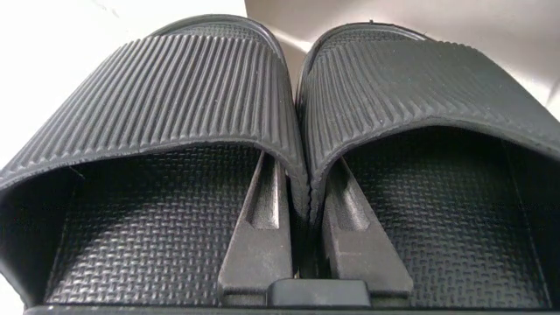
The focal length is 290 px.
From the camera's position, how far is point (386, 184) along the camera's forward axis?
118 millimetres

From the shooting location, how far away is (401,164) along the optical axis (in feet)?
0.410

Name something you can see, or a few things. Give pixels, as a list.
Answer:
- black slippers (210,96)

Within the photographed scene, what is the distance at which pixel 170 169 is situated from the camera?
102 millimetres
